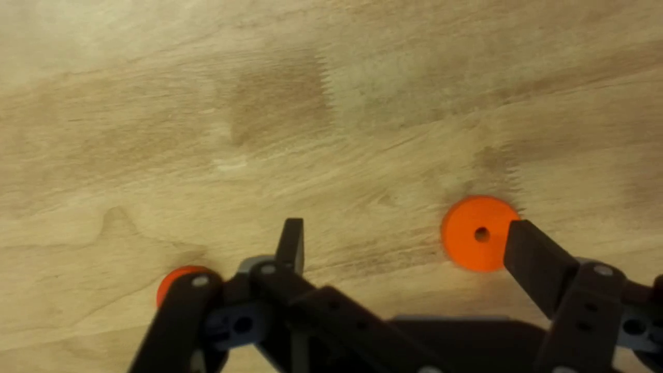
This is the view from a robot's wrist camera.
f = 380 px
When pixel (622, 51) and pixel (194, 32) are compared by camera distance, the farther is pixel (194, 32).
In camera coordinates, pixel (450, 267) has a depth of 0.195 meters.
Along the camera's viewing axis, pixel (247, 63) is 0.204 meters out.
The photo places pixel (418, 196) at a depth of 0.195 meters.
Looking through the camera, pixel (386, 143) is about 0.196 meters away.
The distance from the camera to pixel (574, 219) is 0.186 meters.
